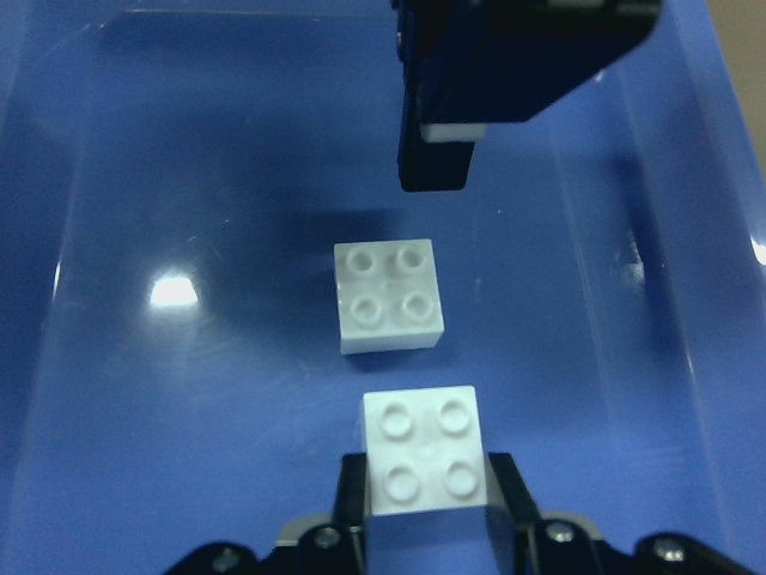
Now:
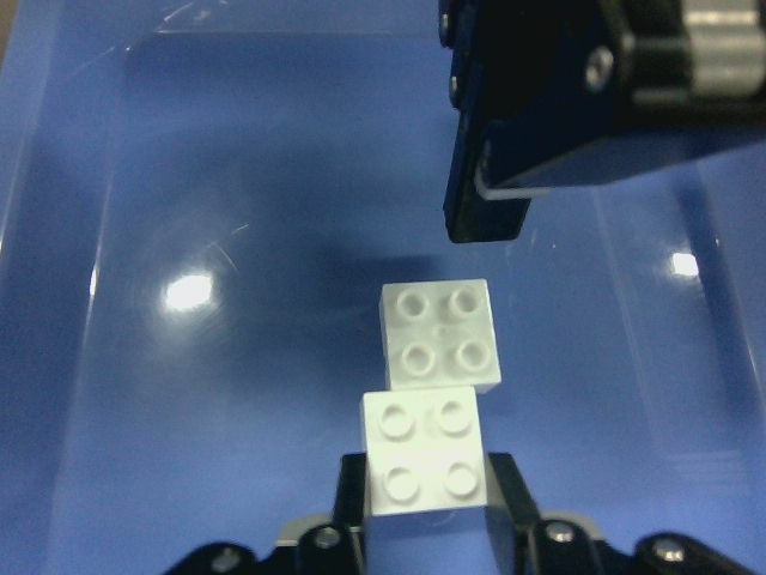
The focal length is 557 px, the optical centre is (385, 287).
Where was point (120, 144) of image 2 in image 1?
[91, 116]
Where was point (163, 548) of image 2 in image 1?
[126, 486]
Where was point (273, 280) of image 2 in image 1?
[235, 243]
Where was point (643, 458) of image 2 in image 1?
[578, 406]
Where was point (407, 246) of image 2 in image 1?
[362, 212]
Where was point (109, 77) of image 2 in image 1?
[82, 54]
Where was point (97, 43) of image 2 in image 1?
[70, 22]
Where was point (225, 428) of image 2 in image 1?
[187, 378]
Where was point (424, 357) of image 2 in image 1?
[371, 308]
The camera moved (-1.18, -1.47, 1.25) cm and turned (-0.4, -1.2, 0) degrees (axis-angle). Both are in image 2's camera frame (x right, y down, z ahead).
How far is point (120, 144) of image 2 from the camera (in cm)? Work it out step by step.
In image 1: (91, 116)
Lens distortion: small
Corrected for the turn = (91, 116) rotated by (0.4, 1.2, 0) degrees = (105, 114)
Shift in y = 114 - 144 = -30 px
Pixels from centre = 114 - 287 = -173 px
Depth = (focal length × move down - pixels from centre × move ahead) / shift = (557 × (-1.47) - (-173) × 1.25) / (-30) = (-818.79 - (-216.25)) / (-30) = -602.54 / (-30) = 20.1 cm
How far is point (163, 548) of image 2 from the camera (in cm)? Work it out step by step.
In image 1: (126, 486)
Lens distortion: small
Corrected for the turn = (126, 486) rotated by (0.4, 1.2, 0) degrees = (141, 480)
Shift in y = 480 - 548 = -68 px
Pixels from centre = 480 - 287 = 193 px
Depth = (focal length × move down - pixels from centre × move ahead) / shift = (557 × (-1.47) - 193 × 1.25) / (-68) = (-818.79 - 241.25) / (-68) = -1060.04 / (-68) = 15.6 cm
